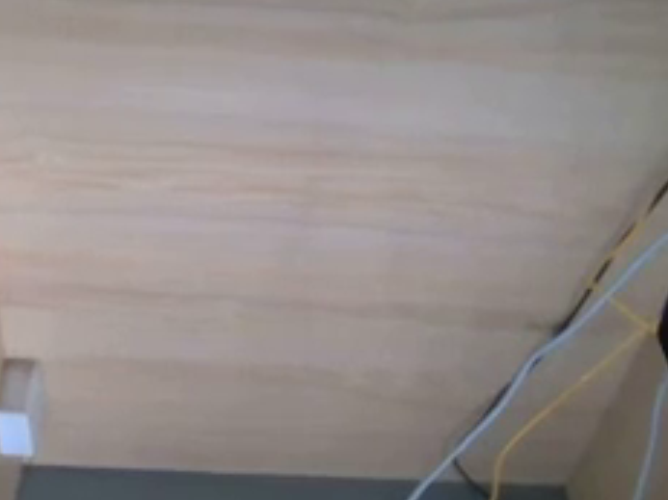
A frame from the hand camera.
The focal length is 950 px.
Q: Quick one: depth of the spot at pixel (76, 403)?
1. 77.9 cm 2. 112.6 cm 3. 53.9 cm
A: 2
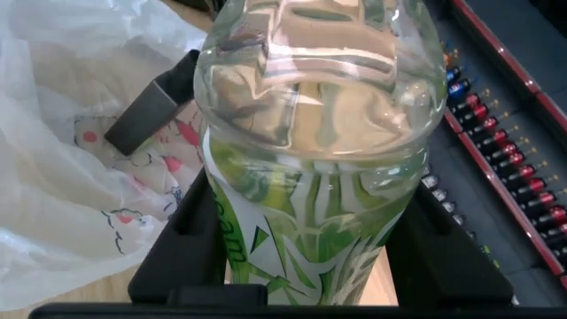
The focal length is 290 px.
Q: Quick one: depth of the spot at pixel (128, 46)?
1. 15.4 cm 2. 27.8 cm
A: 2
